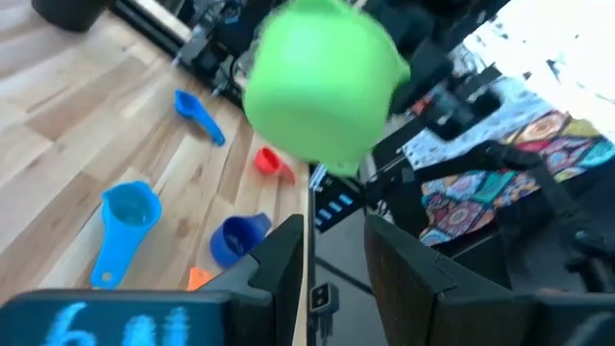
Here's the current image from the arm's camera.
Could you estimate how far the point at (215, 130) is from the camera? Tell me briefly.
=> Looks like 63.3 cm.
Could you estimate how far the point at (142, 95) is from the camera? Tell me briefly.
=> Looks like 56.5 cm.
Could you estimate how far the point at (470, 201) is from the camera? Tell me briefly.
=> Looks like 241.0 cm.
Could you estimate how far the point at (346, 214) is from the camera? Tell me briefly.
=> Looks like 99.3 cm.
Could you estimate how far the point at (446, 252) is from the camera? Tell me briefly.
=> Looks like 229.7 cm.
Could you estimate how far the point at (471, 95) is from the camera? Tell me briefly.
=> Looks like 24.5 cm.
Looking at this photo, what's the depth of the point at (227, 35)? Tell me briefly.
=> Around 66.2 cm.
how far between the point at (227, 35) and the point at (215, 130)
Tell me briefly.
=> Straight line: 21.0 cm.
